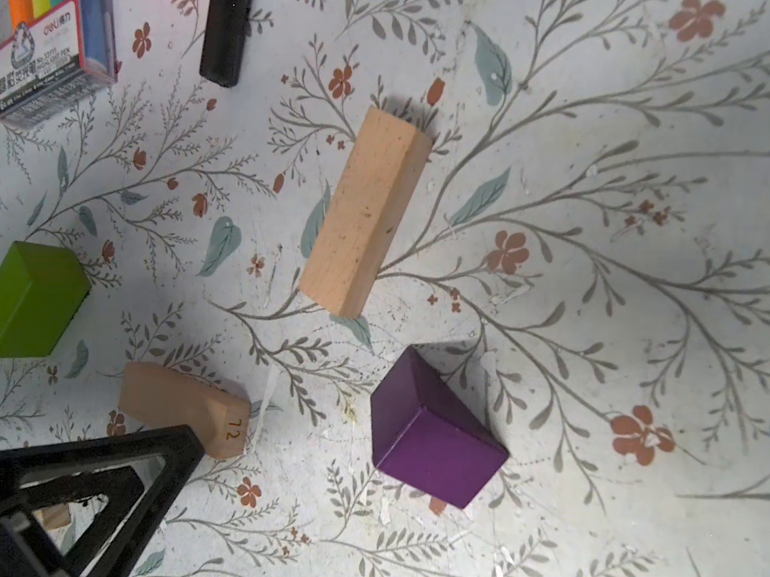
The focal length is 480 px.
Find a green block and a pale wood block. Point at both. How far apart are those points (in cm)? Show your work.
Green block: pixel (28, 306), depth ≈ 26.5 cm
Pale wood block: pixel (388, 155), depth ≈ 18.2 cm
Difference across the image ≈ 21.7 cm
Depth difference = 26.5 - 18.2 = 8.3 cm
Total distance = sqrt(difference across the image^2 + depth difference^2) = sqrt(21.7^2 + 8.3^2) = 23.2 cm
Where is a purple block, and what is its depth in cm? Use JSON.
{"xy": [435, 448], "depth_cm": 16.7}
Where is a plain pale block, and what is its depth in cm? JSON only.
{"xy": [165, 398], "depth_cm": 23.2}
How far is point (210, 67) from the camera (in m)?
0.221
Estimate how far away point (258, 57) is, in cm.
22.8
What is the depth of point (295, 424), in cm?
21.9
